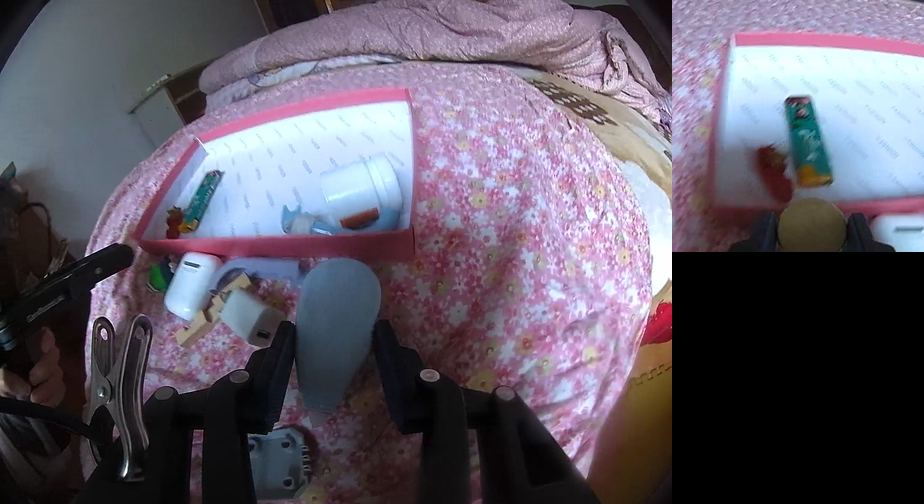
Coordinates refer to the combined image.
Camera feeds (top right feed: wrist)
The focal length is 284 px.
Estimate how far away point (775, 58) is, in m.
0.27
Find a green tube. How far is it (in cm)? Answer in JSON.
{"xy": [809, 139], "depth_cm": 20.2}
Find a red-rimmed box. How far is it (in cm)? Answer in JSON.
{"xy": [918, 201], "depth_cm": 16.7}
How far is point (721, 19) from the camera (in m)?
0.36
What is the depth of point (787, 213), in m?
0.12
